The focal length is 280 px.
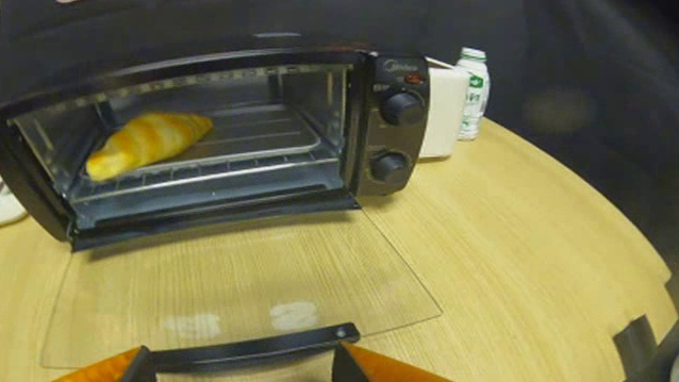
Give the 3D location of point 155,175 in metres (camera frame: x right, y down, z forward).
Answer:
(-0.186, -0.023, 0.238)

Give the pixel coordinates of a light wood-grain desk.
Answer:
[509,265]

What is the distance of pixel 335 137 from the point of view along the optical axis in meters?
0.30

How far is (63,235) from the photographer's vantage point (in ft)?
0.53

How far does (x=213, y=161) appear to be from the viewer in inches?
10.67

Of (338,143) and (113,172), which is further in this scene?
(338,143)

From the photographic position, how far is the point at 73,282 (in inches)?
6.13

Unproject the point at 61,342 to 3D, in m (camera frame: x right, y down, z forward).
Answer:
(-0.226, 0.123, 0.108)

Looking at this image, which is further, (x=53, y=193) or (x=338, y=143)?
(x=338, y=143)

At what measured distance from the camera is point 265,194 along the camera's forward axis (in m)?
0.28

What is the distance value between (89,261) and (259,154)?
21.9 cm

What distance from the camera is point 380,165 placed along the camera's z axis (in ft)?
0.99

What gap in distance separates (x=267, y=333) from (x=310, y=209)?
139 millimetres

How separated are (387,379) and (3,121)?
0.30m

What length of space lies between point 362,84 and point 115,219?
0.917 feet

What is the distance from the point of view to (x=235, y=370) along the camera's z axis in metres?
0.16

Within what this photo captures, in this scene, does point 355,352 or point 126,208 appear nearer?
point 355,352

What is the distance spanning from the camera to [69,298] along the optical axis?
14.2 centimetres
